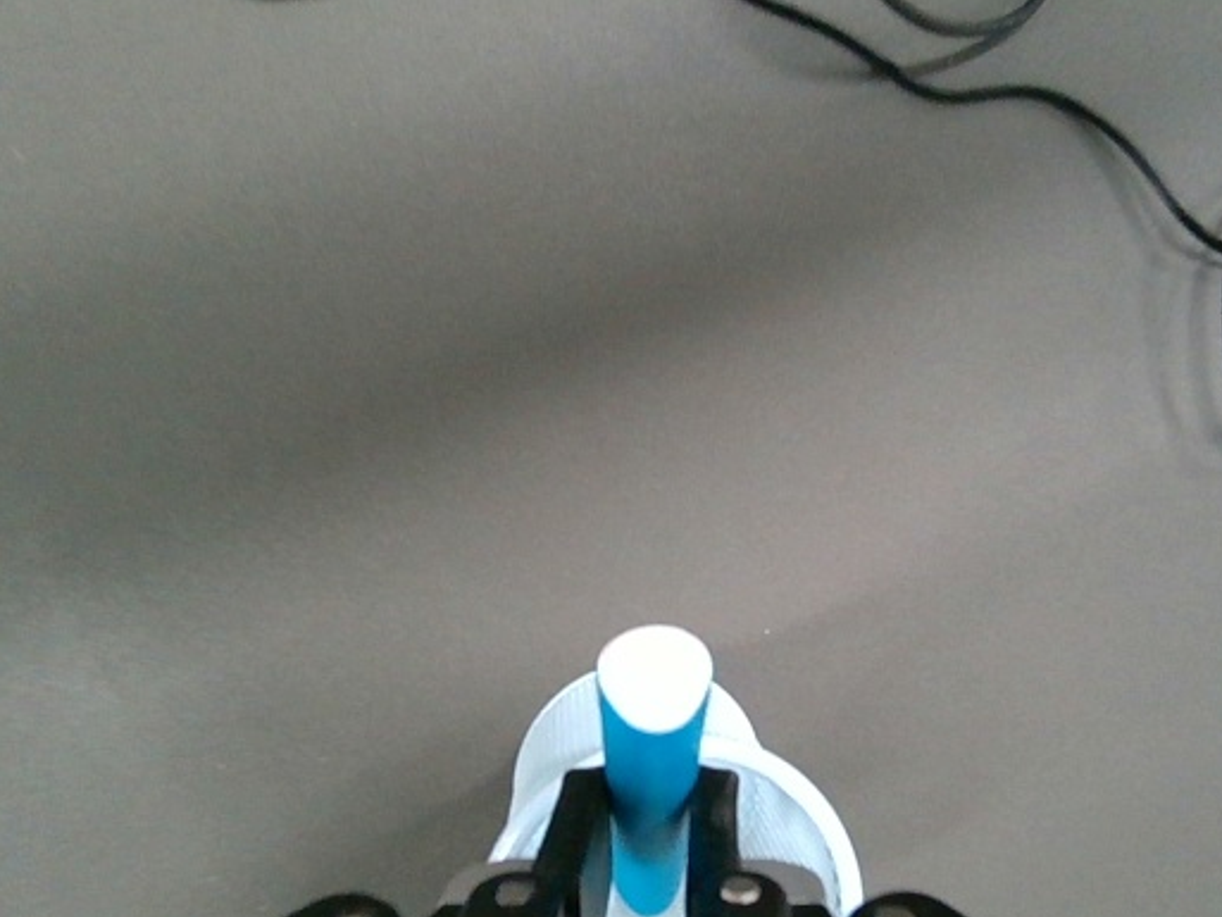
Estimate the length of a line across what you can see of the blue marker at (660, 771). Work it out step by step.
Actual size ≈ 1.4 cm
Edge pixels: (606, 771), (696, 771)
Size in the image = 696 − 606 = 90 px
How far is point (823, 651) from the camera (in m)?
0.314
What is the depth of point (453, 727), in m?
0.294
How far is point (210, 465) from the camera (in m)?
0.280
